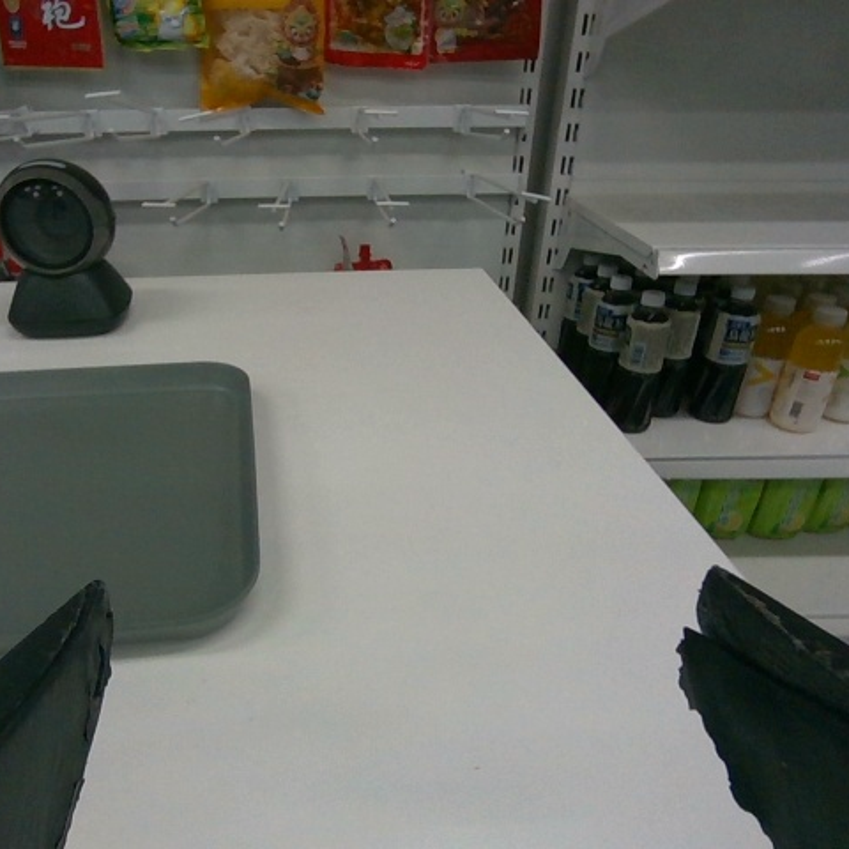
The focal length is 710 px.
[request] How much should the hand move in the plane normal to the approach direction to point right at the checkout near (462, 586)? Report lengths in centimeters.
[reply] right by 4.9; down by 16.1
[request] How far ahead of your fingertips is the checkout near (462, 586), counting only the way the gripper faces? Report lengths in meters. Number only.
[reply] 0.181
